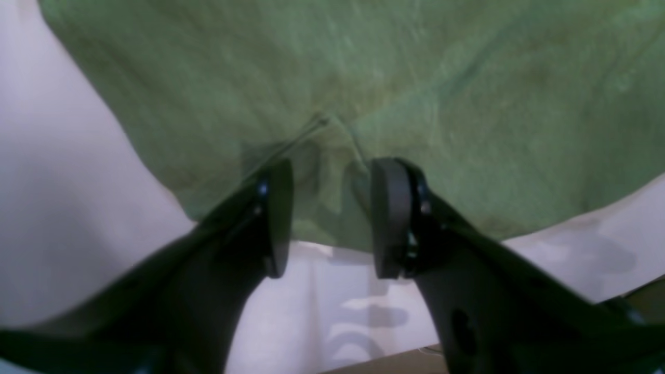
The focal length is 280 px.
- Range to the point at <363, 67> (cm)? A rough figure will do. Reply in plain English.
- 13 cm, roughly.
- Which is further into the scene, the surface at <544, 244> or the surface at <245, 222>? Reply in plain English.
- I'd go with the surface at <544, 244>.
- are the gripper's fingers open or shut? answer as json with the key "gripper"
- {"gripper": "open"}
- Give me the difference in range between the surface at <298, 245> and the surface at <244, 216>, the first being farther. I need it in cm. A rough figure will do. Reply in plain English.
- I'd say 8 cm.
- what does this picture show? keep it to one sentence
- two dark gripper fingers are reaching over a piece of green fabric lying on a white surface.
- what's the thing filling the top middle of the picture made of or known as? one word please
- cloth
